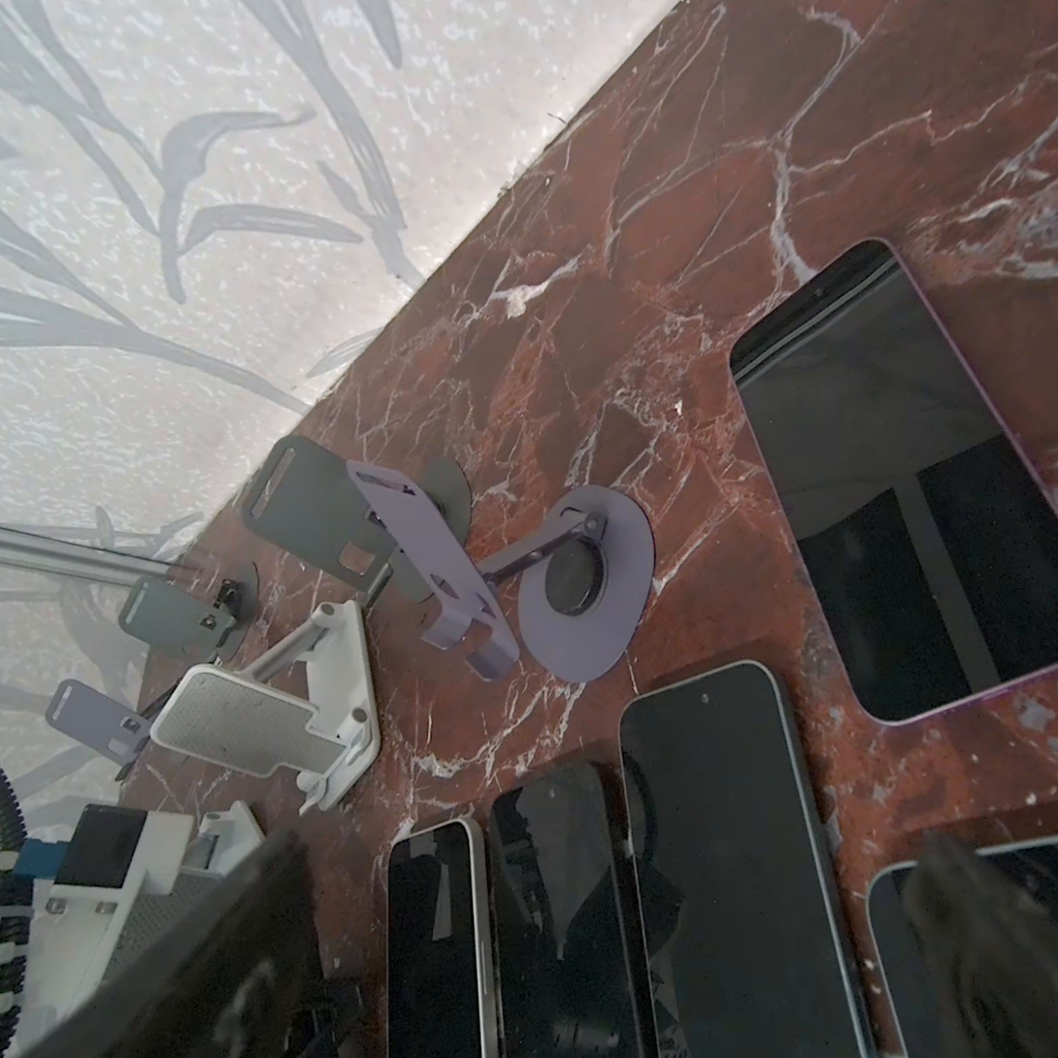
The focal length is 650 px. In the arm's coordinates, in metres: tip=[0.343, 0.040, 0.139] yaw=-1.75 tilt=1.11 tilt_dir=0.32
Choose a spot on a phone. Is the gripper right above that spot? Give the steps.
Phone: at (960, 590)
Going straight down, the gripper lands at: (938, 846)
Offset right in the picture: about 0.021 m
Offset up in the picture: about 0.062 m
Picture right, in the arm's axes = (cos(yaw), sin(yaw)) = (cos(-1.75), sin(-1.75)) = (-0.178, -0.984)
Picture up, in the arm's axes = (-sin(yaw), cos(yaw)) = (0.984, -0.178)
Move = offset right * picture right + offset up * picture up = 0.021 * (-0.178, -0.984) + 0.062 * (0.984, -0.178) = (0.057, -0.032) m
Goal = tip + move = (0.343, 0.040) + (0.057, -0.032) = (0.400, 0.008) m
Length of the move = sqrt(0.057^2 + (-0.032)^2) = 0.065 m
Lined up (within 0.02 m)? 0.065 >= 0.02, so no
